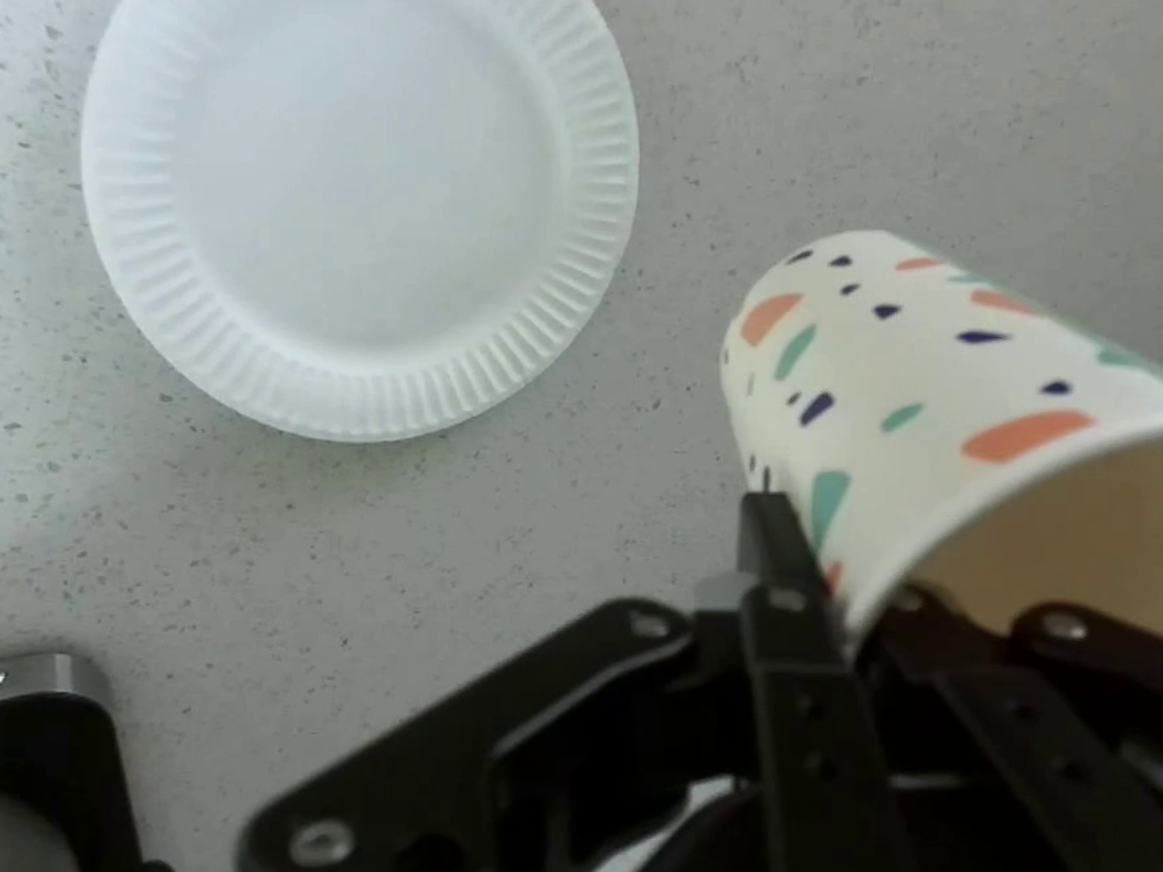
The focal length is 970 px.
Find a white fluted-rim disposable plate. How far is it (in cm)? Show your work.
Pixel: (373, 159)
Edges: (85, 207), (636, 207)
Size in the image = 636 - 85 = 551 px
Physical size ~ 22.8 cm
Depth = focal length * physical size / size in the image = 970 * 22.8 / 551 = 40.1 cm
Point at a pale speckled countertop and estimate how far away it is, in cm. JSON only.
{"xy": [493, 544], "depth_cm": 52.6}
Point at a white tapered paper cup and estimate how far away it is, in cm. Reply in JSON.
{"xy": [918, 359], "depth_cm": 14.8}
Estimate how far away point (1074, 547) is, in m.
0.181
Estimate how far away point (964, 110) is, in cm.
54.0
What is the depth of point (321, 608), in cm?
49.2
